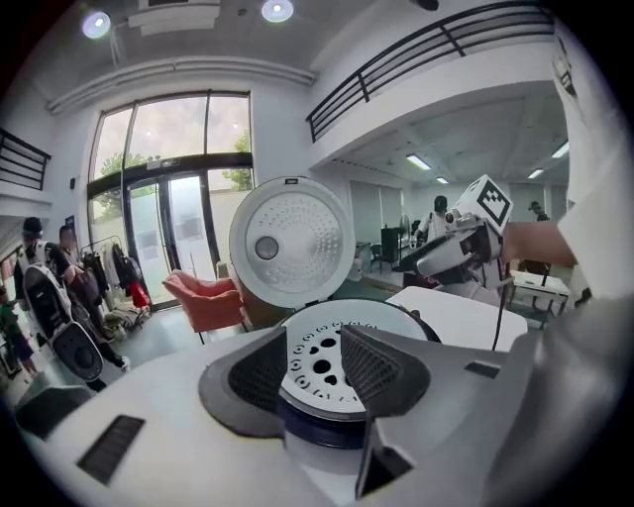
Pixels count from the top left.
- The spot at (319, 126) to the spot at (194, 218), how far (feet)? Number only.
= 10.4
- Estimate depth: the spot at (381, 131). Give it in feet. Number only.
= 5.4
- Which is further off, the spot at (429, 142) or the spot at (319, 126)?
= spot at (319, 126)
